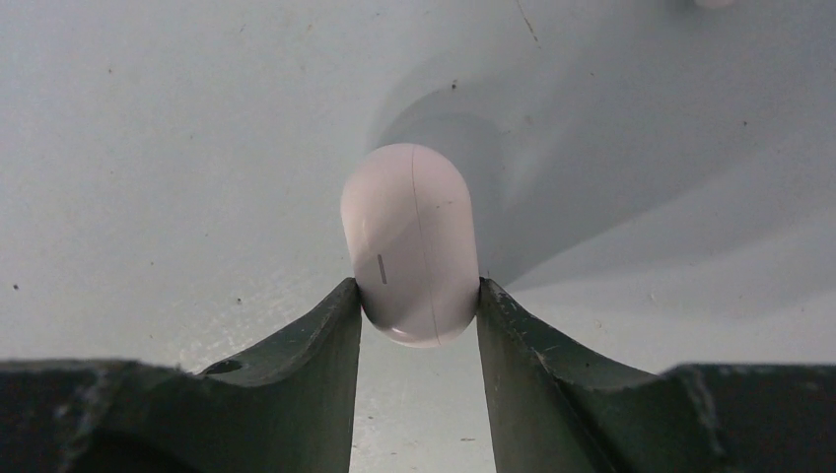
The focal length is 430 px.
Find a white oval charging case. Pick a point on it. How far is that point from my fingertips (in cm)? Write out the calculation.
Where the fingertips would meet: pixel (420, 287), depth ≈ 14.9 cm
White oval charging case: pixel (404, 206), depth ≈ 11.9 cm
Forward = object depth - fingertip depth = 11.9 - 14.9 = -3.0 cm
Right of the fingertips ≈ -0.4 cm
Down from the fingertips ≈ -2.6 cm
Total distance = √(forward² + right² + down²) = √((-3.0)² + (-0.4)² + (-2.6)²) = 4.0 cm
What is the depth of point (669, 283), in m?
0.142
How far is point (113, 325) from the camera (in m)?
0.180
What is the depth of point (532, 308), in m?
0.152
